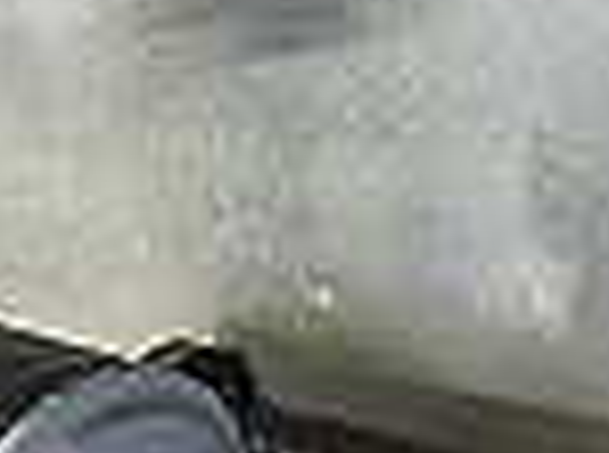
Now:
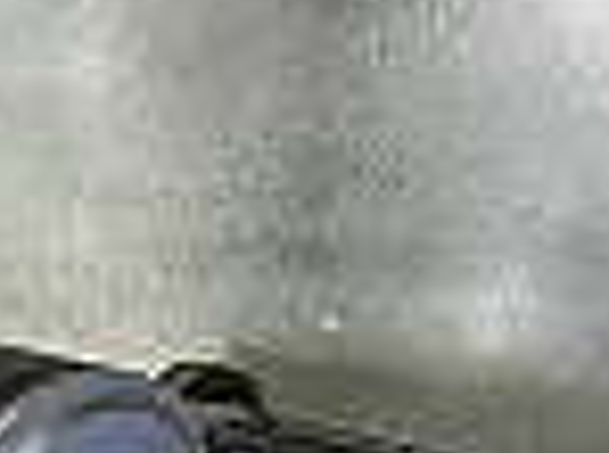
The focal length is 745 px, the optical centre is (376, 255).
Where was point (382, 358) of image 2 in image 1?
[381, 338]
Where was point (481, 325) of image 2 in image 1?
[490, 303]
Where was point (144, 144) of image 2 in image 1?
[110, 94]
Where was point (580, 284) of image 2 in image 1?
[607, 256]
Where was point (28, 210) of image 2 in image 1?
[9, 169]
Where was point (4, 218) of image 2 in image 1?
out of view
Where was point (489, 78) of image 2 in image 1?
out of view
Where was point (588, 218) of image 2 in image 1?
out of view
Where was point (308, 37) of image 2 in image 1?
out of view
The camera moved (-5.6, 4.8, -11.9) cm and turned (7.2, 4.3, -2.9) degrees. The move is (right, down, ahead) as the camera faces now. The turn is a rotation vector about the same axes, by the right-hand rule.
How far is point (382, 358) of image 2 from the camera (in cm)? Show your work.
In image 1: (381, 338)
Lens distortion: small
Corrected for the turn = (381, 338) rotated by (-7.2, -4.3, 2.9) degrees = (318, 434)
Disparity in y = 434 - 358 = 76 px
Pixels from centre = 434 - 255 = 179 px
Depth = (focal length * move down - pixels from centre * move ahead) / disparity = (745 * 4.8 - 179 * (-11.9)) / 76 = (3576 - (-2130.1)) / 76 = 5706.1 / 76 = 75.1 cm
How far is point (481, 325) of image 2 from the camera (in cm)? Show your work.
In image 1: (490, 303)
Lens distortion: small
Corrected for the turn = (490, 303) rotated by (-7.2, -4.3, 2.9) degrees = (430, 402)
Disparity in y = 402 - 325 = 77 px
Pixels from centre = 402 - 255 = 147 px
Depth = (focal length * move down - pixels from centre * move ahead) / disparity = (745 * 4.8 - 147 * (-11.9)) / 77 = (3576 - (-1749.3)) / 77 = 5325.3 / 77 = 69.2 cm
